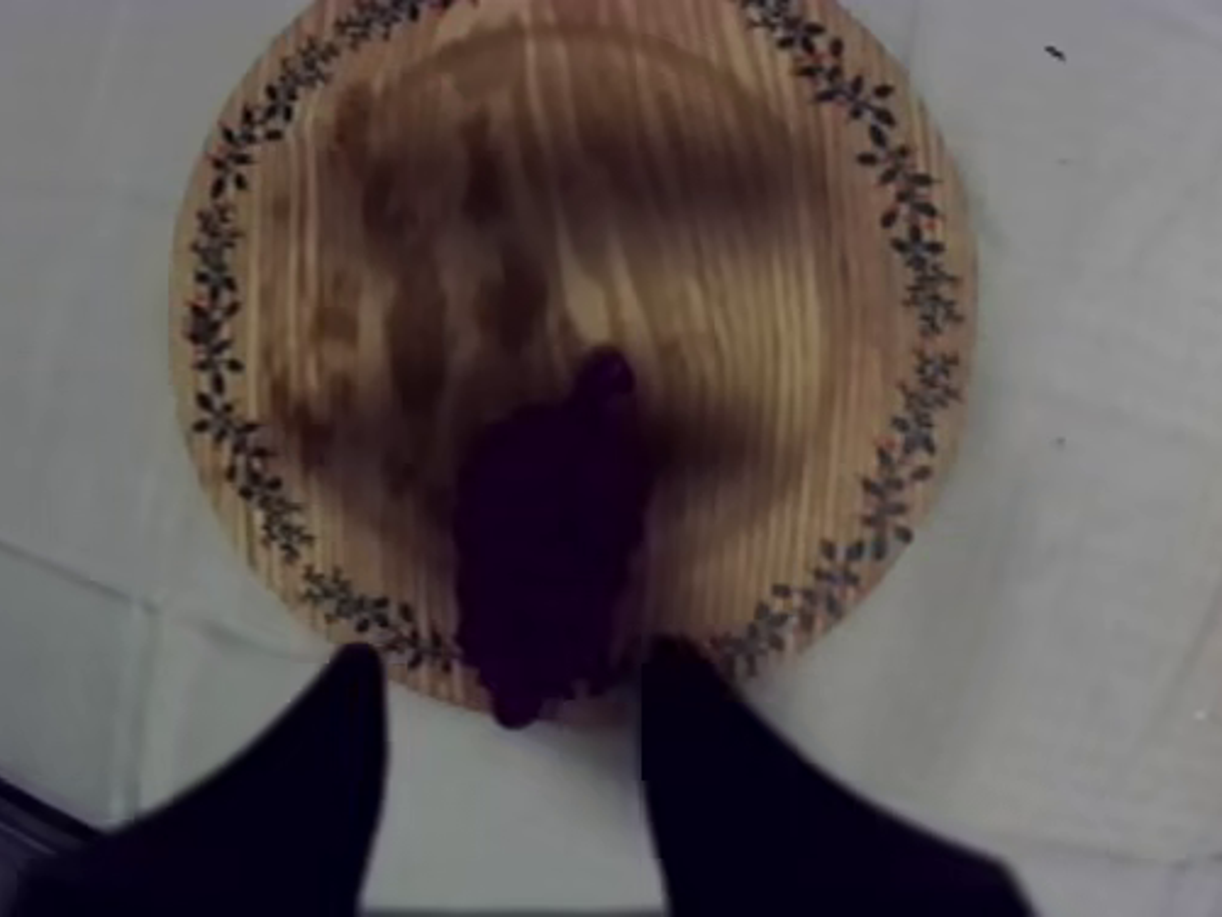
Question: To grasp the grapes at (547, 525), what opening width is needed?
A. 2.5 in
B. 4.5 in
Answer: A

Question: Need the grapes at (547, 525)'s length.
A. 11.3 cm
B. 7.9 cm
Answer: A

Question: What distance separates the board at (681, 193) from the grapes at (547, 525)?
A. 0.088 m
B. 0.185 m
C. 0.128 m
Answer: C

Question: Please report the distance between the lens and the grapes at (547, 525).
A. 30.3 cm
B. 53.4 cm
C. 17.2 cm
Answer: A

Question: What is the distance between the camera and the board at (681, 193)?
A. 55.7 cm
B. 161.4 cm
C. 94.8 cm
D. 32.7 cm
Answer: D

